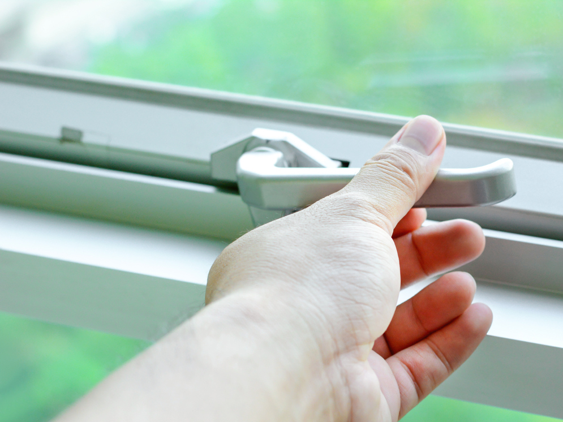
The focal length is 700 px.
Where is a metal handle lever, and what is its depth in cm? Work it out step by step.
Location: (318, 177)
Opposite edges: (214, 168), (514, 188)
Apparent size = √((514 - 214)² + (188 - 168)²) = 301 px
Physical size ≈ 13.5 cm
Depth = focal length × physical size / apparent size = 700 × 13.5 / 301 = 31.4 cm
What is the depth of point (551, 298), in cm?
34.3
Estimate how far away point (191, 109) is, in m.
0.41
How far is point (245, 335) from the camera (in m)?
0.25
